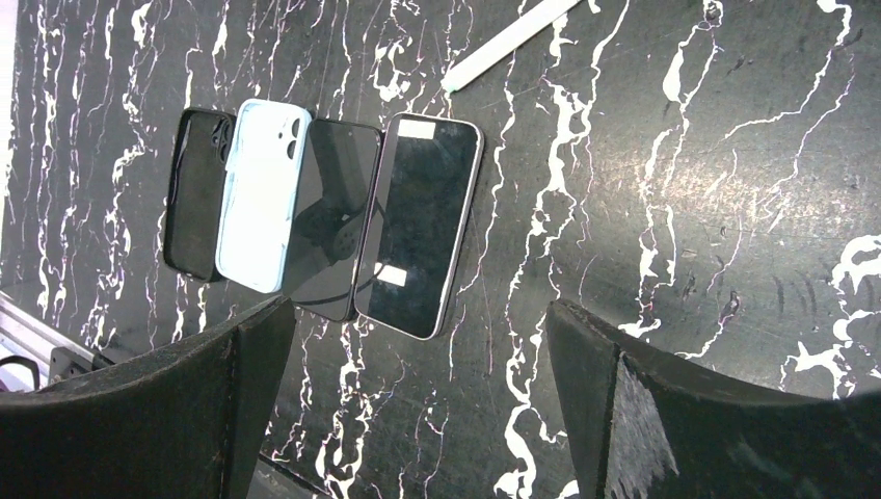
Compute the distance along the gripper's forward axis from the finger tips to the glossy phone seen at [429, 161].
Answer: 15.6 cm.
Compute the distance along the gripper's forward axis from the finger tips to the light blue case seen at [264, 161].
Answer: 21.6 cm.
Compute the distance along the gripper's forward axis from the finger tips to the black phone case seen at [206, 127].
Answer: 26.7 cm.
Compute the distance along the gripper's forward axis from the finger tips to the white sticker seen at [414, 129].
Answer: 17.7 cm.
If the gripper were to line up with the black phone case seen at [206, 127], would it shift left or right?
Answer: Left.
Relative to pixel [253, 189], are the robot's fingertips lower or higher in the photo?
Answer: Lower.
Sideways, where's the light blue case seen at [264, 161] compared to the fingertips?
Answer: Left by 13.5 cm.
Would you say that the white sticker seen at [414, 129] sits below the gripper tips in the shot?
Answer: No.
